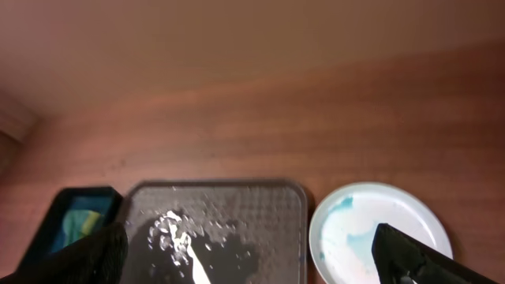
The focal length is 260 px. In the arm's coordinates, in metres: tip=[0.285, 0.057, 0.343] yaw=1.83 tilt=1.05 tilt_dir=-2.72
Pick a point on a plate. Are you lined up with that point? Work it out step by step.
Plate: pixel (368, 229)
Spot straight below the gripper: below the picture
Offset right in the picture ≈ 0.091 m
Offset up in the picture ≈ 0.087 m
Picture right, in the arm's axes = (cos(yaw), sin(yaw)) = (cos(1.83), sin(1.83)) = (-0.256, 0.967)
Picture up, in the arm's axes = (-sin(yaw), cos(yaw)) = (-0.967, -0.256)
Move = offset right × picture right + offset up × picture up = 0.091 × (-0.256, 0.967) + 0.087 × (-0.967, -0.256) = (-0.107, 0.066) m
New position = tip + move = (0.285, 0.057) + (-0.107, 0.066) = (0.178, 0.123) m
Distance to move = √((-0.107)² + 0.066²) = 0.126 m
Lined up (within 0.02 m)? 0.126 ≥ 0.02, so no
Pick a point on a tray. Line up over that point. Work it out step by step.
Tray: pixel (217, 207)
Spot straight below the gripper: below the picture
Offset right in the picture ≈ -0.171 m
Offset up in the picture ≈ 0.150 m
Picture right, in the arm's axes = (cos(yaw), sin(yaw)) = (cos(1.83), sin(1.83)) = (-0.256, 0.967)
Picture up, in the arm's axes = (-sin(yaw), cos(yaw)) = (-0.967, -0.256)
Move = offset right × picture right + offset up × picture up = -0.171 × (-0.256, 0.967) + 0.150 × (-0.967, -0.256) = (-0.101, -0.204) m
New position = tip + move = (0.285, 0.057) + (-0.101, -0.204) = (0.184, -0.147) m
Distance to move = √((-0.101)² + (-0.204)²) = 0.228 m
Already lined up (within 0.02 m)? 0.228 ≥ 0.02, so no
